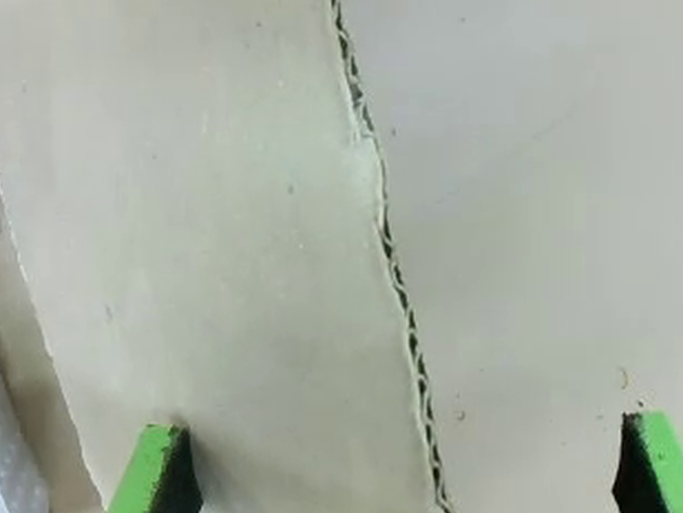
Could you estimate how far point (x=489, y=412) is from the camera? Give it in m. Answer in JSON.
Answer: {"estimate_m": 0.327}
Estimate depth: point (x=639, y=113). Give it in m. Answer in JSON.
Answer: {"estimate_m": 0.315}
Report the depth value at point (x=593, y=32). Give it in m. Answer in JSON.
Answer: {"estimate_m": 0.305}
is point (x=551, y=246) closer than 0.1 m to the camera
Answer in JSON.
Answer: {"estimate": false}
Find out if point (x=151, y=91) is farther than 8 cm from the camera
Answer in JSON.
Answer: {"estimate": true}
